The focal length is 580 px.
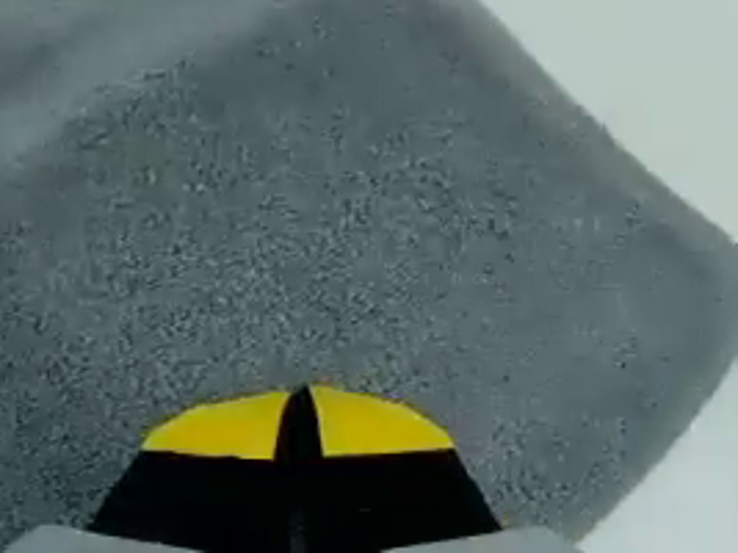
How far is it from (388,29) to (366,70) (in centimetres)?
1.7

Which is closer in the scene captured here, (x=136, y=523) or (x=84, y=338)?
(x=136, y=523)

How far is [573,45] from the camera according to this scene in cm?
17.0

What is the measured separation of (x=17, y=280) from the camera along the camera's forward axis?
0.417ft

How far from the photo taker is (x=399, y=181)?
0.481ft

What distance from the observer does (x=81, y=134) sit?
0.140m

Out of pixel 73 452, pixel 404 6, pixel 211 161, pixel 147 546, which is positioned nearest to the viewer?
pixel 147 546

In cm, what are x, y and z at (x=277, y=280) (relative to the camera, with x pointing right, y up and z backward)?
(-2.1, -0.1, -13.5)

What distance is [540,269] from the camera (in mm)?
144

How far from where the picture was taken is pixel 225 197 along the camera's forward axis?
0.459 ft

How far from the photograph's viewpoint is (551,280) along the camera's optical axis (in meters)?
0.144

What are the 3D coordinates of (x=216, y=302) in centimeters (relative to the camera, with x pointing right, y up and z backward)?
(-3.4, -0.7, -13.2)

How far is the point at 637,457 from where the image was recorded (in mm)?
132

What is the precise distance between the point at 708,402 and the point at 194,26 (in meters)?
0.183

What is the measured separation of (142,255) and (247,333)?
0.032 metres

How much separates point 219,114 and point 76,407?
8.4cm

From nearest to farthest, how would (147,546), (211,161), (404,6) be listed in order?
(147,546) < (211,161) < (404,6)

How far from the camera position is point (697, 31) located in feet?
0.588

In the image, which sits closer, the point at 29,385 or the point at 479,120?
the point at 29,385

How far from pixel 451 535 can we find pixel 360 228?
0.273 ft

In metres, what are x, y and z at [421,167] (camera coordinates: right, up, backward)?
(0.014, 0.028, -0.149)

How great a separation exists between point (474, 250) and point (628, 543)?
89 mm
